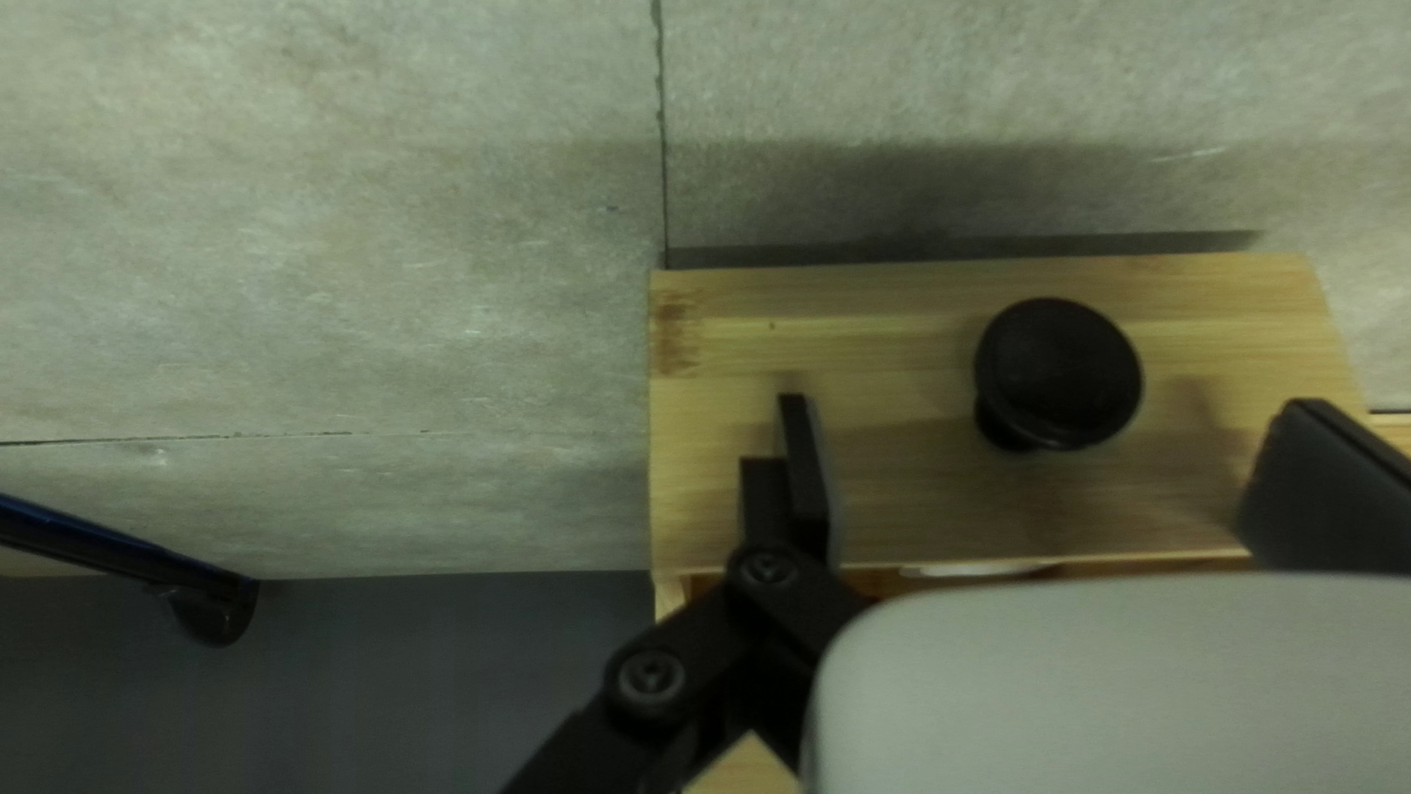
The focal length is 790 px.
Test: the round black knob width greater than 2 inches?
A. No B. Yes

A.

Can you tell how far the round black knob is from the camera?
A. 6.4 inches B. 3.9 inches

A.

